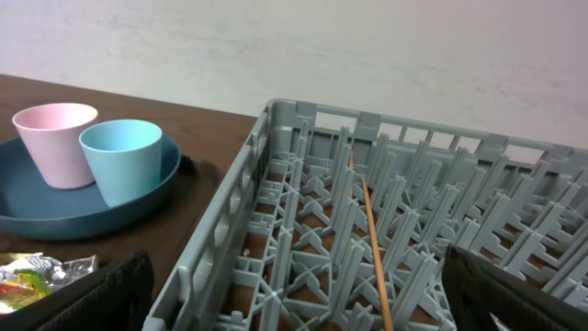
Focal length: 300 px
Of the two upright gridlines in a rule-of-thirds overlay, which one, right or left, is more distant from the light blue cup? right
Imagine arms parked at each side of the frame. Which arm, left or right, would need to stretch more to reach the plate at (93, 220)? right
